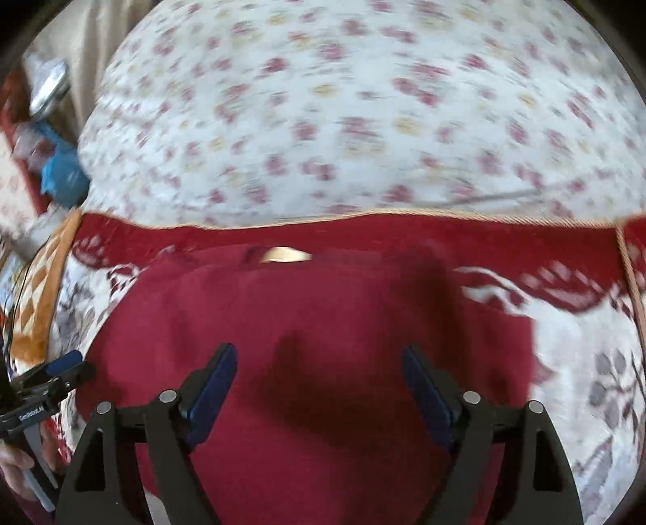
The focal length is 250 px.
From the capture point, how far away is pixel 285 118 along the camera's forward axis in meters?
0.26

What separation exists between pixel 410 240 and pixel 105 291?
0.53 metres

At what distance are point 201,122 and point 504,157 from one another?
42.3 cm

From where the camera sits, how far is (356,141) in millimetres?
250

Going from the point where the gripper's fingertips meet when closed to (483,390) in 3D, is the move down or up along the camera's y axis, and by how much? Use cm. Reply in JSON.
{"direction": "down", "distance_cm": 2.9}

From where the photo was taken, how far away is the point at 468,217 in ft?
0.81

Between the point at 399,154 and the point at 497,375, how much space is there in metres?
0.24

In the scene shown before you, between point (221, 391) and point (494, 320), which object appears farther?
point (494, 320)

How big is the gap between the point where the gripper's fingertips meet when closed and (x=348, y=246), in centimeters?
15.6

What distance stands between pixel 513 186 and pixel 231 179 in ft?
1.21

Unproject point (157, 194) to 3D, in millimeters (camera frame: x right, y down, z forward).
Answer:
(-304, -157, 375)

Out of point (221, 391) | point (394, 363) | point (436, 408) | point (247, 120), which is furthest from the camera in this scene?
point (247, 120)

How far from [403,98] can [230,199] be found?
0.887ft

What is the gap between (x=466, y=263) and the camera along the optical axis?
0.692 feet

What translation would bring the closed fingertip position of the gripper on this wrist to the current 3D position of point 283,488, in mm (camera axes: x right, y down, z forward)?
(-22, 87, -23)

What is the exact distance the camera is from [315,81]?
0.23m

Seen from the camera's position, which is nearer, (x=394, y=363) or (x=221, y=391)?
(x=221, y=391)

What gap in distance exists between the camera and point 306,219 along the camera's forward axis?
322mm

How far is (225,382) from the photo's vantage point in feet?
0.32

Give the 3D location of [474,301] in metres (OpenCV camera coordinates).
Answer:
(0.124, 0.018, 0.169)

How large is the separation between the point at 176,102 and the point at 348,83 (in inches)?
12.29

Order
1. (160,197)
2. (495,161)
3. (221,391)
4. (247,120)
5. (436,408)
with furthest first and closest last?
(160,197) → (247,120) → (495,161) → (221,391) → (436,408)

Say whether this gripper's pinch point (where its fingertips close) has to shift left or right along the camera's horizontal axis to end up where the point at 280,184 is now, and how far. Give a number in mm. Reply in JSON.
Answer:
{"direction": "left", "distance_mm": 51}

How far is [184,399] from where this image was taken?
7.0 centimetres

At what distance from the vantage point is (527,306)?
0.16 meters

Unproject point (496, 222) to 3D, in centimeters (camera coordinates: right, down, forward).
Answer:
(20.9, -6.6, 23.3)

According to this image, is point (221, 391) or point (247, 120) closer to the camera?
point (221, 391)
